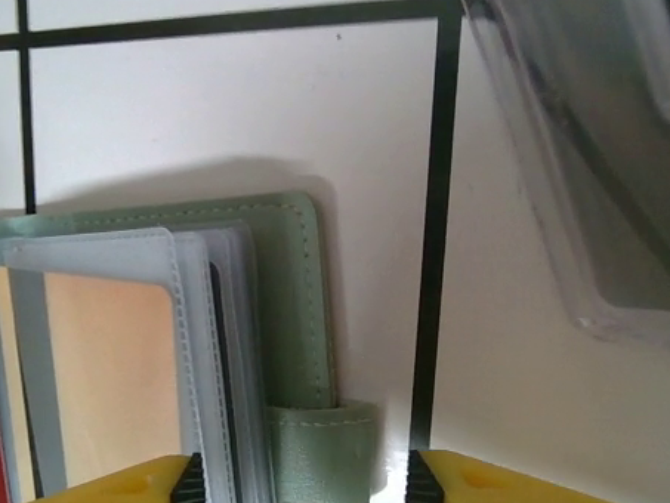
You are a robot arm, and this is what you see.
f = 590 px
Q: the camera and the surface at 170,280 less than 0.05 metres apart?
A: Nope
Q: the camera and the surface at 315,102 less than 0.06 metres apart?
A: Nope
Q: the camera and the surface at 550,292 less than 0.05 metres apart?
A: Nope
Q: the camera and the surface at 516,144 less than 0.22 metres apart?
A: Yep
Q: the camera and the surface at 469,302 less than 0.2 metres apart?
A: Yep
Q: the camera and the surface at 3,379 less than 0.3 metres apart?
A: Yep
